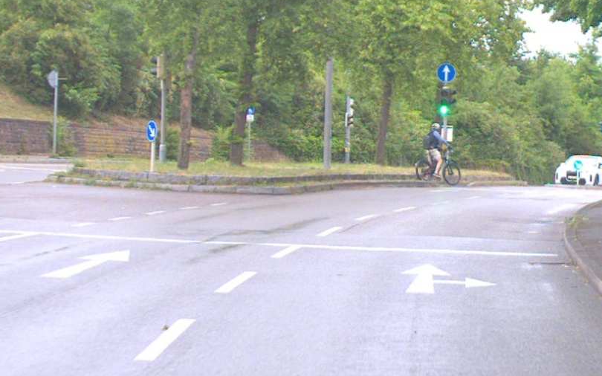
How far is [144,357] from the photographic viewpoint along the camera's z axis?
15605 millimetres

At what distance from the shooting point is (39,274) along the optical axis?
22.5 meters

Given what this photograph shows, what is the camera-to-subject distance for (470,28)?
79.5 metres

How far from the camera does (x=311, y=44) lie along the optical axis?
200ft

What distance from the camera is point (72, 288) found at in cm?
2093

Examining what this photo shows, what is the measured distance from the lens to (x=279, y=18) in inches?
2439

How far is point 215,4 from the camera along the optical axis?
55681 millimetres
